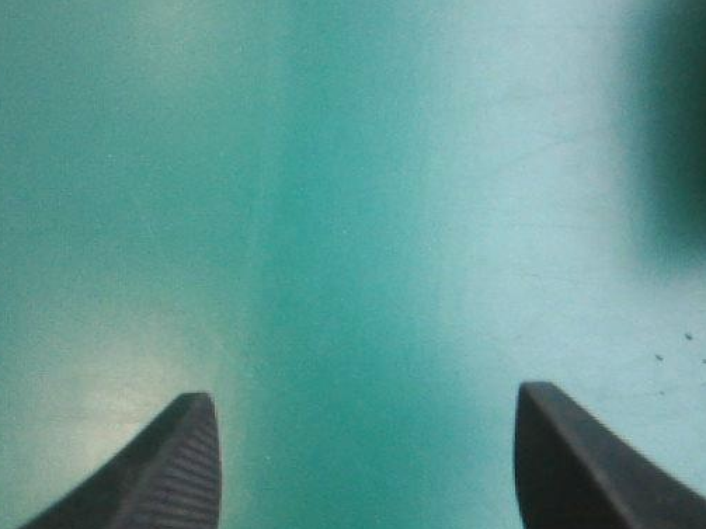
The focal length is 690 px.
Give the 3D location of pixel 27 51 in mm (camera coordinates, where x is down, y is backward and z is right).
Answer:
(-96, -314, -146)

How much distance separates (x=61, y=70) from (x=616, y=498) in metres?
0.302

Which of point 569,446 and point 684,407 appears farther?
point 684,407

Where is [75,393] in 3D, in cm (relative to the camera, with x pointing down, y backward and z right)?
(5.3, -28.8, -11.4)

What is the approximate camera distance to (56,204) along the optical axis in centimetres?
30.2

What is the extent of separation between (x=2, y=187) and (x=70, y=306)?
63 mm

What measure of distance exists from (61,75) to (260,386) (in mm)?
165

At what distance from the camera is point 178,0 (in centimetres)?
31.1

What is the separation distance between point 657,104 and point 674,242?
57 mm

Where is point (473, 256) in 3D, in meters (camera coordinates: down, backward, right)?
(-0.003, -0.281, 0.049)

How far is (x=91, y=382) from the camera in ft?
0.946

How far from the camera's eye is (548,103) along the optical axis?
0.946ft

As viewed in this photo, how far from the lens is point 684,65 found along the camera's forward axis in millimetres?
285

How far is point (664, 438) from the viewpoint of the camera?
26.5cm

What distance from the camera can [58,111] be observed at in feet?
1.011

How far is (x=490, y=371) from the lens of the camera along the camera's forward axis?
0.274m

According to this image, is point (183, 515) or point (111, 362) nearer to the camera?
point (183, 515)

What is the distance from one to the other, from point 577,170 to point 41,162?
228 millimetres

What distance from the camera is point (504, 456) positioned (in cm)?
26.9

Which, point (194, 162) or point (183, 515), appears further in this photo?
point (194, 162)

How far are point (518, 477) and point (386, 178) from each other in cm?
18.7
